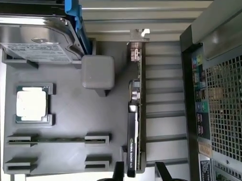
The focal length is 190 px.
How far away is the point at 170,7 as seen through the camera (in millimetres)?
329

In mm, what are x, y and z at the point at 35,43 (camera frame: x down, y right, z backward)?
(-50, -91, -204)

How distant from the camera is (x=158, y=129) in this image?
30.8 cm

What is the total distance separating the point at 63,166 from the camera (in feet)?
0.939

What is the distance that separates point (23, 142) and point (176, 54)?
273 millimetres

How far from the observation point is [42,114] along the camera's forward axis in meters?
0.278

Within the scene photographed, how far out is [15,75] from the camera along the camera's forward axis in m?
0.294

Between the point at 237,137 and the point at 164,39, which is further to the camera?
the point at 164,39

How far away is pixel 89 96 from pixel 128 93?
0.203 ft

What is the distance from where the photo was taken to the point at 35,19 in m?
0.157

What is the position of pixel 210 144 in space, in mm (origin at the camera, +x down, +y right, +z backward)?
(74, 123, -251)

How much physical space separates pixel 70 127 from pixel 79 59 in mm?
105

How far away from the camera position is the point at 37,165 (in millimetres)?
284

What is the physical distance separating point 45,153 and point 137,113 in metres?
0.165

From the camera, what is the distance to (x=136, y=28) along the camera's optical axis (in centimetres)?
32.3

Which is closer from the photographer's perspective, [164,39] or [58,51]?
[58,51]

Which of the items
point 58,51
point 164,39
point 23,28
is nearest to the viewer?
point 23,28

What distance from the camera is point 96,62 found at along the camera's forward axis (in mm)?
163

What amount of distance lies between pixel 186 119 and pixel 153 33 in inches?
6.04

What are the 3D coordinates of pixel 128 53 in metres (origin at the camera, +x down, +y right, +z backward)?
(-0.058, 0.012, -0.304)

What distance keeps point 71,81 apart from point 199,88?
0.643 ft

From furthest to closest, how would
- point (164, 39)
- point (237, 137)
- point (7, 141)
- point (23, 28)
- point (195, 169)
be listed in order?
point (164, 39)
point (195, 169)
point (7, 141)
point (237, 137)
point (23, 28)

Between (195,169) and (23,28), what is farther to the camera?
(195,169)
